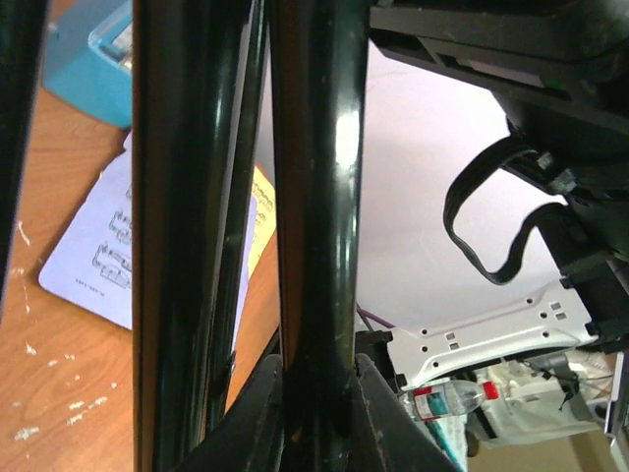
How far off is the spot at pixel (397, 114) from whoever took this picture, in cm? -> Maybe 63.0 cm.
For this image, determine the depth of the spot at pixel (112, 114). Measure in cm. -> 40.8 cm or so.
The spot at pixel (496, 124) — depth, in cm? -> About 58.7 cm.
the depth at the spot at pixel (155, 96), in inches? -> That's 2.3 in.
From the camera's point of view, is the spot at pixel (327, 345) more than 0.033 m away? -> yes
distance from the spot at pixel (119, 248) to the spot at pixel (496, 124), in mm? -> 550 mm or so.
